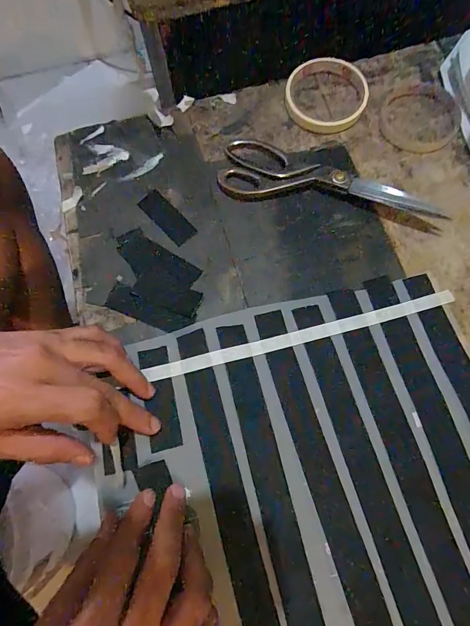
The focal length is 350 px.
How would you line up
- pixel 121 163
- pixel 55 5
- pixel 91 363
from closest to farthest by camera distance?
1. pixel 91 363
2. pixel 121 163
3. pixel 55 5

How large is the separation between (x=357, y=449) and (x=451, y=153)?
1.051 feet

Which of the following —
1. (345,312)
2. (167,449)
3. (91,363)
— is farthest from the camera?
(345,312)

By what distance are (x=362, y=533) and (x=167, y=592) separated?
0.155 metres

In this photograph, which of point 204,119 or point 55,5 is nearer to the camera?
point 204,119

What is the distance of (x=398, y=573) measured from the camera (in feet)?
0.861

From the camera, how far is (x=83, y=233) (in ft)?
1.148

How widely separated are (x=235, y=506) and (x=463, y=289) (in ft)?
0.924

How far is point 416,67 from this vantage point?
1.347 ft

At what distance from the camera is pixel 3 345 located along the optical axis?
0.781 ft

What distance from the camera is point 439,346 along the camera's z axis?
0.312 metres

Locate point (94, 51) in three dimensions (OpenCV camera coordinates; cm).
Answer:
(-38.5, -71.5, 96.1)

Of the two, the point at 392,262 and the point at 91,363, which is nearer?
the point at 91,363

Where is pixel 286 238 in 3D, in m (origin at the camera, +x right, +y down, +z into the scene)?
(0.050, -0.073, 0.345)

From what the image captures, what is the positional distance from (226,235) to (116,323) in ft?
0.443

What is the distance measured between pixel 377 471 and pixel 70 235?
0.354 meters

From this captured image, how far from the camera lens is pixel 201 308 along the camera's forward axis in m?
0.322

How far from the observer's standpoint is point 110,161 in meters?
0.378

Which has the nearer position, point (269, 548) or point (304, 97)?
point (269, 548)

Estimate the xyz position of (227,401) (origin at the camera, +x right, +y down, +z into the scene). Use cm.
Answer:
(-0.6, 7.5, 29.9)

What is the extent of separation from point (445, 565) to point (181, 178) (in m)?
0.408

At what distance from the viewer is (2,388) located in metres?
0.214

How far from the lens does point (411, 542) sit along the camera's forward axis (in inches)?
10.63
